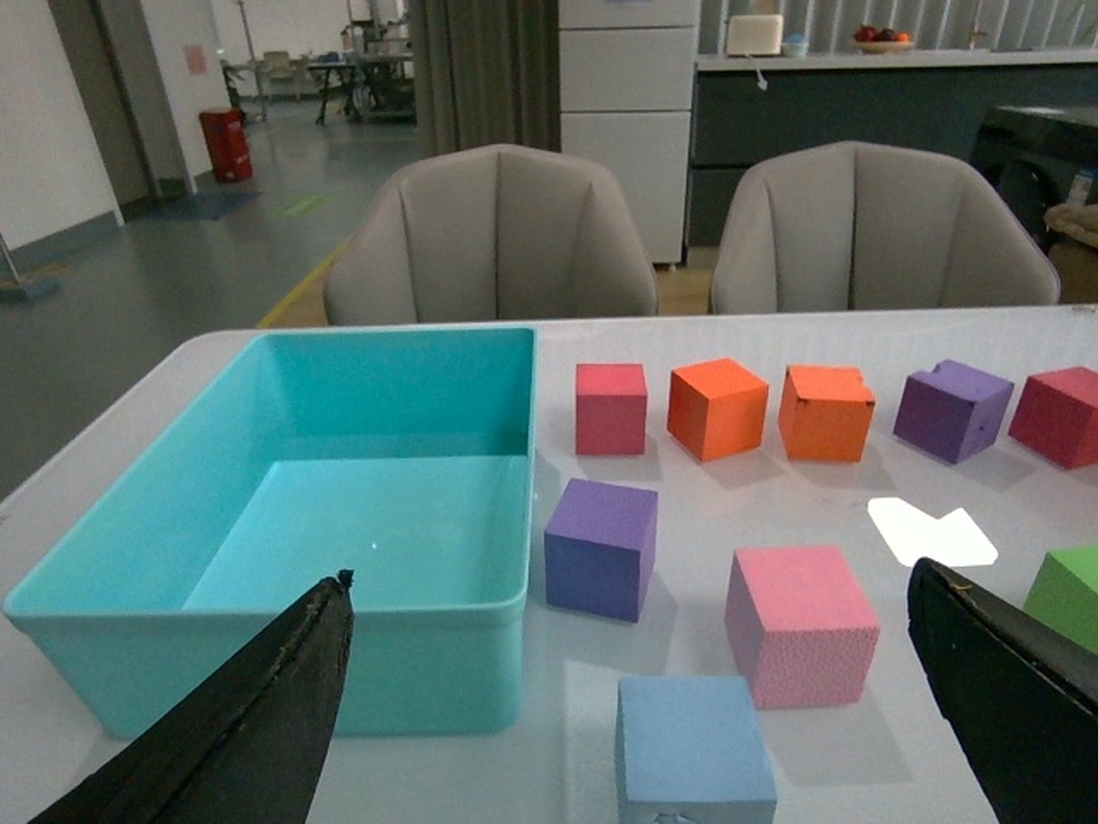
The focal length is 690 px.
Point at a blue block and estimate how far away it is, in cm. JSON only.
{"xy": [692, 754], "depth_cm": 28.4}
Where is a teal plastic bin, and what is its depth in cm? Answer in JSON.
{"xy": [371, 454], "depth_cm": 60.1}
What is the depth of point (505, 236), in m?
1.041
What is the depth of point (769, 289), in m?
1.010
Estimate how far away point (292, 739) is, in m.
0.081
